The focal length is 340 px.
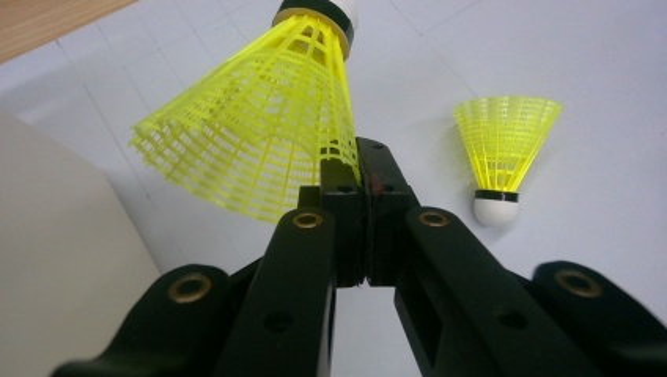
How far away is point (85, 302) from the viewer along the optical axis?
126mm

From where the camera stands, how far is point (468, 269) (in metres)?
0.063

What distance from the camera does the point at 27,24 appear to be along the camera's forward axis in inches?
10.52

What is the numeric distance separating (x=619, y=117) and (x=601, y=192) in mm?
67

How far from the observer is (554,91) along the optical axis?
0.269 m

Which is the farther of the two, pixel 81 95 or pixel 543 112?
pixel 81 95

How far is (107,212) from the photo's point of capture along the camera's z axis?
191mm

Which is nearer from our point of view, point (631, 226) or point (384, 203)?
point (384, 203)

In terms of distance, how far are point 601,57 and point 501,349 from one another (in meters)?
0.333

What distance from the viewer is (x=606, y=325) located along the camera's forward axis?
52 mm

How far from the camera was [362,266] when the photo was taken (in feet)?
0.300

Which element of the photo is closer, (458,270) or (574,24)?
(458,270)

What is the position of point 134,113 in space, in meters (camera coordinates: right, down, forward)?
(-0.146, -0.055, 0.249)

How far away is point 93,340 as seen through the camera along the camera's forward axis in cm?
11.9

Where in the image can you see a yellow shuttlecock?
(260, 134)

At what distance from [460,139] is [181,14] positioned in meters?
0.241

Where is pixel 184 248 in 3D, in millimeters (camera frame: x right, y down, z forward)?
(-98, 39, 223)

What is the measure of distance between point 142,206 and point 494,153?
0.763 ft
